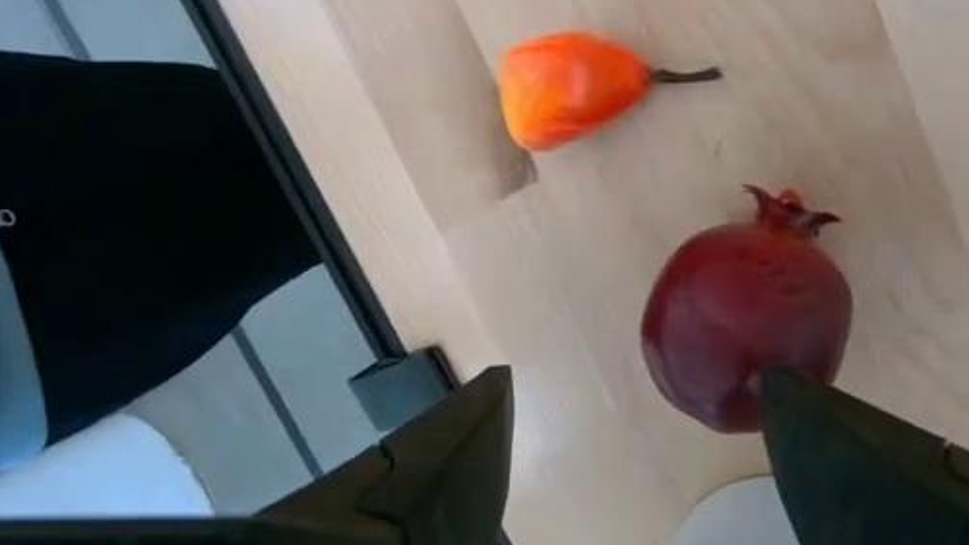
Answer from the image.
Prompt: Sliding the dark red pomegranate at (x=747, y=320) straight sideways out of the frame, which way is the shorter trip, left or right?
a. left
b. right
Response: b

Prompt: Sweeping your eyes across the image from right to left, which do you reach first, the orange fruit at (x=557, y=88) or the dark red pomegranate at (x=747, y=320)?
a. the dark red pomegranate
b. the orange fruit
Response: a

